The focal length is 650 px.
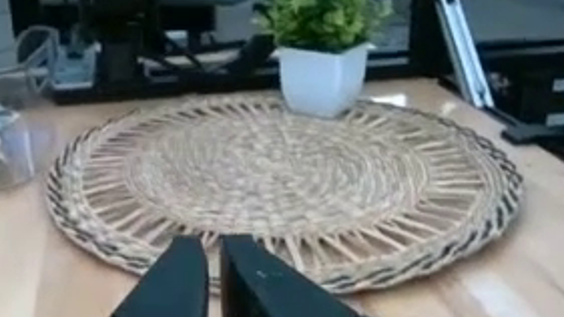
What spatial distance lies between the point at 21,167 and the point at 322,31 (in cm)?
31.1

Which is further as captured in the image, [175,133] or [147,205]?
[175,133]

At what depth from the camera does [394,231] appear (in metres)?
0.470

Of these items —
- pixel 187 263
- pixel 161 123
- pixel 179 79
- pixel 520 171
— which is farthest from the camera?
pixel 179 79

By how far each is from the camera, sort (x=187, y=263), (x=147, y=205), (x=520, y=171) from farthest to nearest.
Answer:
(x=520, y=171) → (x=147, y=205) → (x=187, y=263)

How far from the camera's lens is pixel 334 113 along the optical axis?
67.4cm

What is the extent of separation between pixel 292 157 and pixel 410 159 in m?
0.098

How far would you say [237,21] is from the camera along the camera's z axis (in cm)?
105.4

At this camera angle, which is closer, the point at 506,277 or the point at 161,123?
the point at 506,277

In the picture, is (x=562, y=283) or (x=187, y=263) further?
(x=562, y=283)

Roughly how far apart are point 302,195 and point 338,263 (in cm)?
9.4

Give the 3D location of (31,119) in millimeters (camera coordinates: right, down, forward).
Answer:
(-215, -33, 529)

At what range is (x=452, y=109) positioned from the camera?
712mm

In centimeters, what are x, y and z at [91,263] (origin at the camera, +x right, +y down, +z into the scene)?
(-12.9, 7.2, 42.6)

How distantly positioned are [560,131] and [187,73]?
473mm

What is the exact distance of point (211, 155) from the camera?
584mm

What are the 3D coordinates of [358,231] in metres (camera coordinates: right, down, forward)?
(0.049, 0.050, 0.469)

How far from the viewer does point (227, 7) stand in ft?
3.452

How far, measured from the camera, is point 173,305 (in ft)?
0.254

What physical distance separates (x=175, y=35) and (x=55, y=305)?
26.73 inches

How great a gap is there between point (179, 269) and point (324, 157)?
0.501 meters

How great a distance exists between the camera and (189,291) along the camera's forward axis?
83mm

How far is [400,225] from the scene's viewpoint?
18.78 inches
